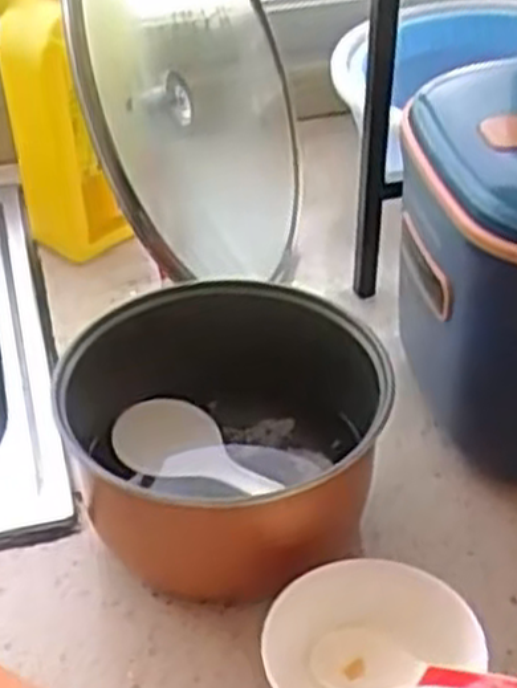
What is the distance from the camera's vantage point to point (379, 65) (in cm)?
73.3

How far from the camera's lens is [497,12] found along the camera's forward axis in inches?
41.06

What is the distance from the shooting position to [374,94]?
0.75 m

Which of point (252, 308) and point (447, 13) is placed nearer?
point (252, 308)

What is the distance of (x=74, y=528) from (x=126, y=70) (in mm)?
398

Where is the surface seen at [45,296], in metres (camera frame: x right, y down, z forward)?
(-0.182, -0.040, 0.887)

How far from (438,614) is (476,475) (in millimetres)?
153

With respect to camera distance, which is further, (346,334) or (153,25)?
(153,25)

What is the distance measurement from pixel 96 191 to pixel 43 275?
0.294 ft

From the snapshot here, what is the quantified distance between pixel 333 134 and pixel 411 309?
0.39 m

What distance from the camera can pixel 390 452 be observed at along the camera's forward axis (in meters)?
0.71

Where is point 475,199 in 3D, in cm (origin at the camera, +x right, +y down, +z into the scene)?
(12.0, -7.9, 58.8)

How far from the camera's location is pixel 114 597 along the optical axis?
614 millimetres

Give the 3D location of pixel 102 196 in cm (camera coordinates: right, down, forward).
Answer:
(-13.0, -12.2, 87.2)

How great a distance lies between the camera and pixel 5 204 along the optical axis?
0.96 meters

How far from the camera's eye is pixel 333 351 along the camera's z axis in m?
0.67

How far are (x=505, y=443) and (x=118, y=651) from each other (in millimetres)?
283

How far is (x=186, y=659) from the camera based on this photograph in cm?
57.9

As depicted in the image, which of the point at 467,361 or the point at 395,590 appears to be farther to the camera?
the point at 467,361

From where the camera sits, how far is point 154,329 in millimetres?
659

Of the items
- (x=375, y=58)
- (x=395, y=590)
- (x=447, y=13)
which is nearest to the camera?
(x=395, y=590)

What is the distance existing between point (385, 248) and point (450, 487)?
0.752 feet

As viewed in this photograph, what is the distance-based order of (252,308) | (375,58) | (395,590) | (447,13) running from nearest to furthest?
(395,590)
(252,308)
(375,58)
(447,13)
